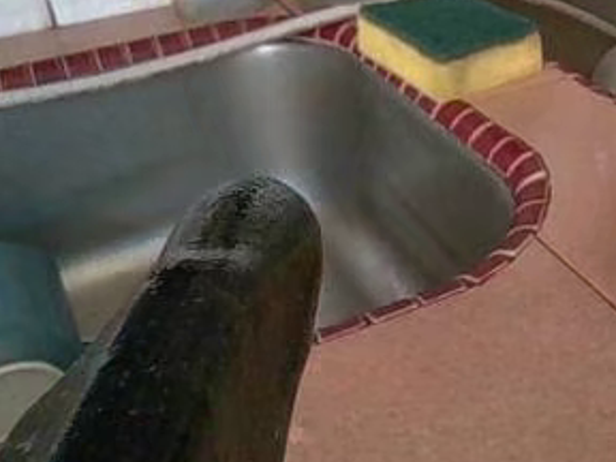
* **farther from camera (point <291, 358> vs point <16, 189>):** point <16, 189>
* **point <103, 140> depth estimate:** 0.567 m
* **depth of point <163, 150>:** 0.582 m
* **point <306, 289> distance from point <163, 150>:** 0.492 m
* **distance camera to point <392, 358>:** 0.281 m
